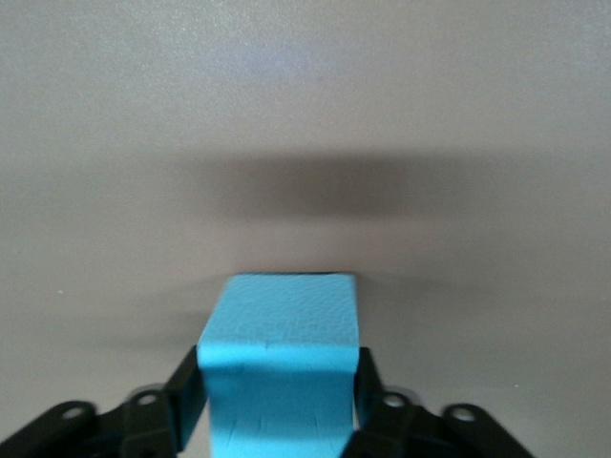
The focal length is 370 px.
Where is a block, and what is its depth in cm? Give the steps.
Location: (279, 343)
Opposite edges: (200, 365), (356, 365)
Size in pixels = 356 - 200 = 156 px
Real size ≈ 5.8 cm
Distance from the camera = focal length * real size / size in pixels = 370 * 5.8 / 156 = 13.8 cm
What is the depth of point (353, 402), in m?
0.14
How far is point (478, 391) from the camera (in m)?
0.22
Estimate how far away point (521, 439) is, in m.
0.23
